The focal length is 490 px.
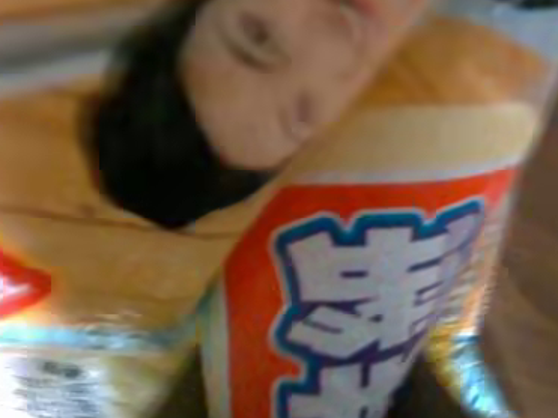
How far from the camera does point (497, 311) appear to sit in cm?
13.6

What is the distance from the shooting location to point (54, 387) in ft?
0.318

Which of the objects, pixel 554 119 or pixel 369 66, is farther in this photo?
pixel 554 119

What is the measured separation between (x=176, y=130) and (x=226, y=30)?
0.054 ft

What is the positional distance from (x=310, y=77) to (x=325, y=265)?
0.091 ft

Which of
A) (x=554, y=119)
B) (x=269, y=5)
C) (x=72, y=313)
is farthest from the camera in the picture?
(x=554, y=119)

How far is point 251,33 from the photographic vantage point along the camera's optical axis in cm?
7.1

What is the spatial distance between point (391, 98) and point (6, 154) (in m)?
0.062

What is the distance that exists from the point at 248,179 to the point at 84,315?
0.044 m

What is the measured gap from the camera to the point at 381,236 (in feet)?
0.239

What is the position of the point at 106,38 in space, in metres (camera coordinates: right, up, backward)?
(-0.029, 0.028, -0.080)

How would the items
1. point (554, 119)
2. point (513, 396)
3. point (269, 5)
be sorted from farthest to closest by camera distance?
point (513, 396)
point (554, 119)
point (269, 5)

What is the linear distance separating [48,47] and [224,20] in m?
0.030

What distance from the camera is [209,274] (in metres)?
0.078

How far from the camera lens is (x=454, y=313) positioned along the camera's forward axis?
0.427 ft

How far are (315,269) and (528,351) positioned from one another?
10.7 cm

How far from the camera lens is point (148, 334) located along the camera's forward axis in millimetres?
93

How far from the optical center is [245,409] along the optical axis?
2.81 inches

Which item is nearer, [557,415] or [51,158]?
[51,158]

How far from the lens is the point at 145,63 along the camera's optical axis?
7.6cm

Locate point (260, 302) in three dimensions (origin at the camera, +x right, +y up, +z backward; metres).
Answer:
(-0.003, -0.014, -0.073)

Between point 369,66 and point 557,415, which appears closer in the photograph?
point 369,66

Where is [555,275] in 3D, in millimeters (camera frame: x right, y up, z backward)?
(82, -20, -142)
